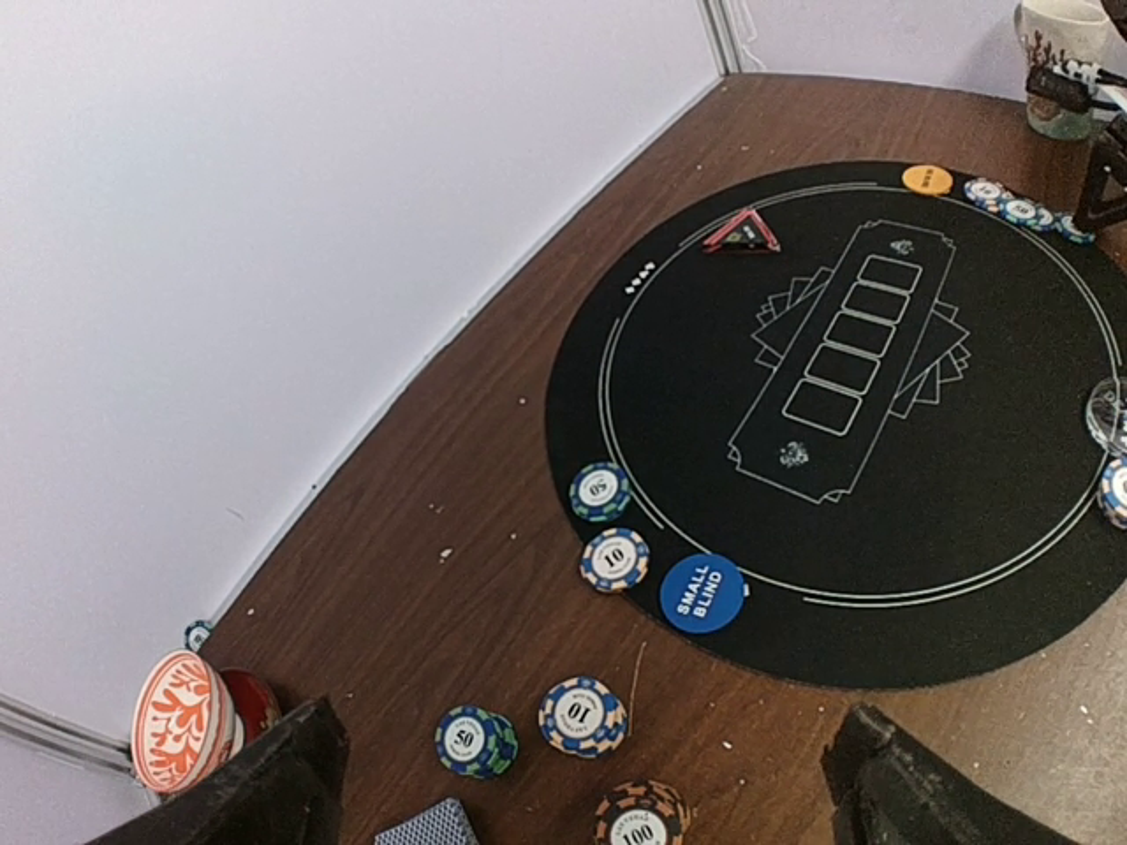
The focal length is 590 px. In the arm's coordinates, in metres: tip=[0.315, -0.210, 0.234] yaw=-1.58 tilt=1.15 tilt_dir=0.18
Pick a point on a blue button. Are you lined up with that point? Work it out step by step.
Blue button: at (701, 588)
Where the gripper would land if lowered vertically: (748, 808)
Offset right in the picture: about -0.014 m
Offset up in the picture: about 0.124 m
Picture right, in the arm's axes = (cos(yaw), sin(yaw)) = (cos(-1.58), sin(-1.58)) = (-0.009, -1.000)
Picture up, in the arm's axes = (-sin(yaw), cos(yaw)) = (1.000, -0.009)
Move = offset right * picture right + offset up * picture up = -0.014 * (-0.009, -1.000) + 0.124 * (1.000, -0.009) = (0.124, 0.013) m
New position = tip + move = (0.315, -0.210) + (0.124, 0.013) = (0.439, -0.197) m
Distance to move = sqrt(0.124^2 + 0.013^2) = 0.125 m
Lined up (within 0.02 m)? 0.125 >= 0.02, so no
